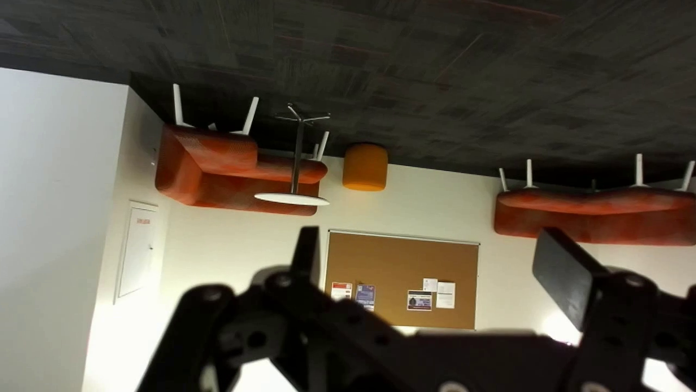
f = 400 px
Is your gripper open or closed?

It looks open.

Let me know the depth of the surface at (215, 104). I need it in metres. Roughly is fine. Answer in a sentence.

I'd say 3.3 m.

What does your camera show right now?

An upside-down view of a lounge area with red-orange sofas, a stool, a small table and a notice board on the wall, with black gripper parts in the foreground.

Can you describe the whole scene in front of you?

The view is upside down, with a dark carpeted floor at the top and pale walls below it. Red-orange seats with white legs stand along the wall, together with a round-topped table and an orange stool, and a brown board with several papers pinned to it hangs between them. Black gripper parts fill much of the bottom of the view.

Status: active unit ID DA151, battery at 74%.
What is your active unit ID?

My active unit ID is DA151.

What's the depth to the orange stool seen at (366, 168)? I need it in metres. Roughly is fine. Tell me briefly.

4.2 m.

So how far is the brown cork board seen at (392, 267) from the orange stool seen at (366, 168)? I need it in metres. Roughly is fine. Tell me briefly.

approx 1.2 m

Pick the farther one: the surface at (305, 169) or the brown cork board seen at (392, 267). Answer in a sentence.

The brown cork board seen at (392, 267), it's more distant.

